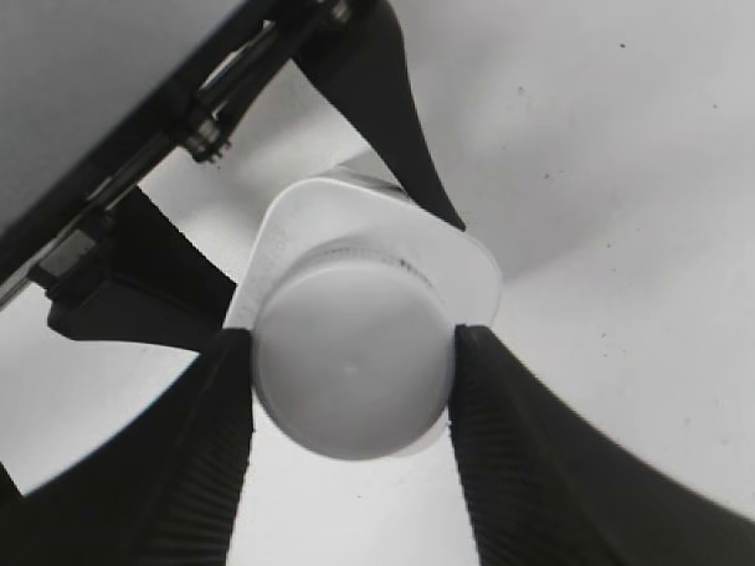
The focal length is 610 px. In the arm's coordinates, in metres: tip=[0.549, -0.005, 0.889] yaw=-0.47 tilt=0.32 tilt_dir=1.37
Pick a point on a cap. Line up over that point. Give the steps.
Cap: pixel (350, 366)
Going straight down, the gripper lands at: (354, 373)
Offset right in the image: about 0.000 m
Offset up in the image: about 0.003 m
Image right, in the arm's axes = (cos(yaw), sin(yaw)) = (cos(-0.47), sin(-0.47)) = (0.892, -0.453)
Image up, in the arm's axes = (-sin(yaw), cos(yaw)) = (0.453, 0.892)
Move = offset right * image right + offset up * image up = 0.000 * (0.892, -0.453) + 0.003 * (0.453, 0.892) = (0.001, 0.003) m
New position = tip + move = (0.549, -0.005) + (0.001, 0.003) = (0.550, -0.002) m
Distance to move = sqrt(0.001^2 + 0.003^2) = 0.003 m
Already lined up (within 0.02 m)? 0.003 < 0.02, so yes
